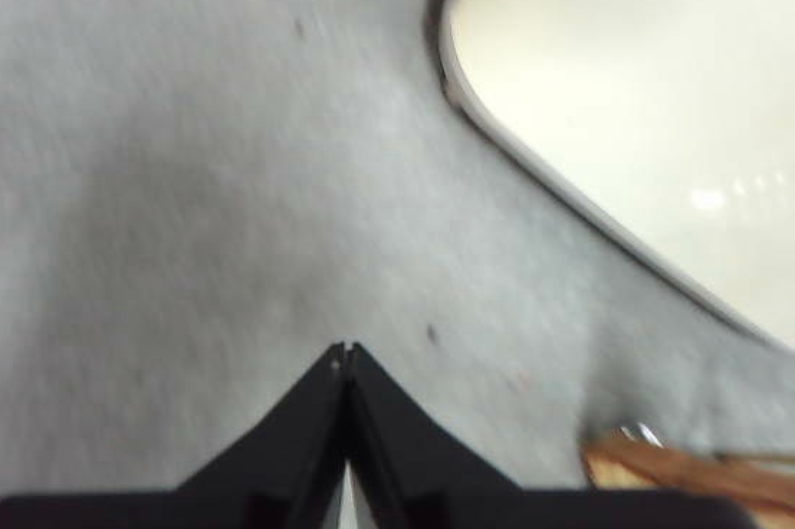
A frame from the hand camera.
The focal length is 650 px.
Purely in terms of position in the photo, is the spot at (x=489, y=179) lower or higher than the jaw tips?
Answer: The spot at (x=489, y=179) is higher in the photo.
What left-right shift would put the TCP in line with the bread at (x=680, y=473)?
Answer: Seen from the wrist camera, the bread at (x=680, y=473) is offset from the fingertips by 113 millimeters to the right.
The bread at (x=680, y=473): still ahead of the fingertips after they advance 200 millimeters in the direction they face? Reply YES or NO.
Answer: NO
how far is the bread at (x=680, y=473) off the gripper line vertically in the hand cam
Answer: In the gripper frame, the vertical correction needed to align with the bread at (x=680, y=473) is 83 millimeters down.
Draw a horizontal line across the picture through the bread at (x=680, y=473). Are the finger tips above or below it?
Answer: The finger tips appear above the bread at (x=680, y=473) in the picture.
